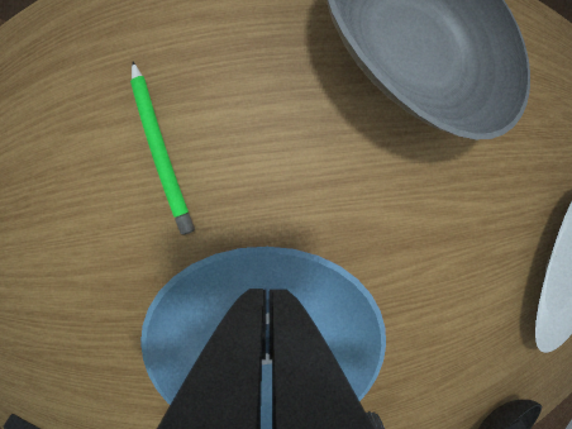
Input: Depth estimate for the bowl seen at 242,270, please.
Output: 134 mm
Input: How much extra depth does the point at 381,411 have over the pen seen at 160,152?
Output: 47 mm
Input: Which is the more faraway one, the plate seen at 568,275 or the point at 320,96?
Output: the plate seen at 568,275
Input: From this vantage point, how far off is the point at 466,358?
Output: 176 mm
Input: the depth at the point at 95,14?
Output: 116 mm
